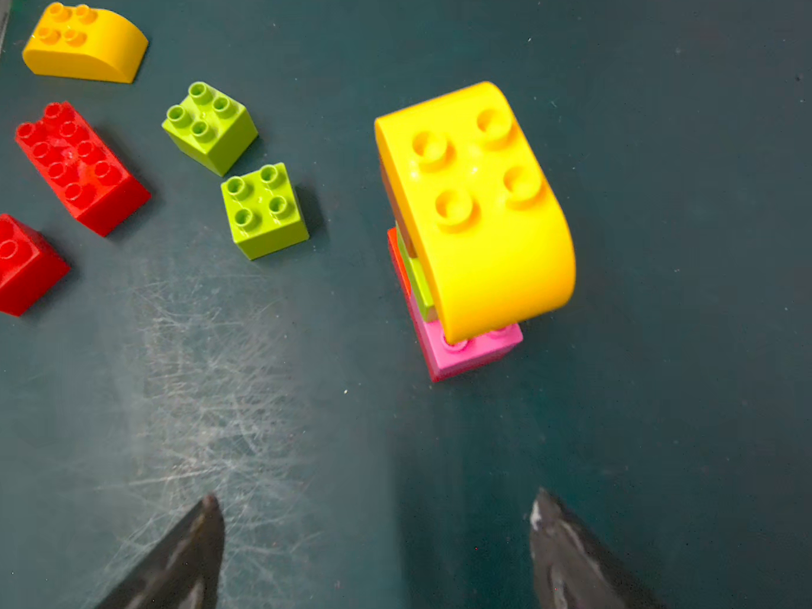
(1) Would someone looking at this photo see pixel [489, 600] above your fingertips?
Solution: No.
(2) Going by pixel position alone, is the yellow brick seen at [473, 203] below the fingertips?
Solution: No.
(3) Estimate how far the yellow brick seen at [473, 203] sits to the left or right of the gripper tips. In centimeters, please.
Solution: Right by 2.5 centimeters.
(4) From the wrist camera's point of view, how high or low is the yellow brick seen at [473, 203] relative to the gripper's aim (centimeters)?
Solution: Up by 6.3 centimeters.
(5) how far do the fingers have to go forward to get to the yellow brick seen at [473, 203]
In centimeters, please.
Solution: Approx. 3.2 centimeters.
